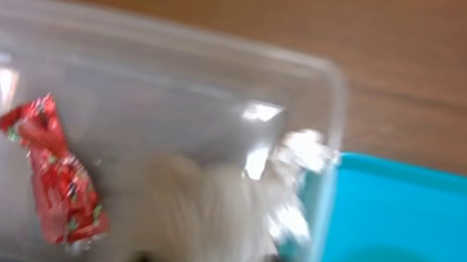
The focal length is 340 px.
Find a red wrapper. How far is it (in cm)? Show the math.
Position in the image: (72, 218)
Edges: (25, 103), (81, 239)
Size in pixels = sqrt((81 - 25)^2 + (239 - 103)^2) = 147 px
Physical size ≈ 12.4 cm
Distance from the camera = focal length * physical size / size in pixels = 340 * 12.4 / 147 = 28.7 cm
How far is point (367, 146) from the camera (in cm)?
30.1
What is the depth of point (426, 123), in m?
0.302
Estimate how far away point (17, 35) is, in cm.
27.5
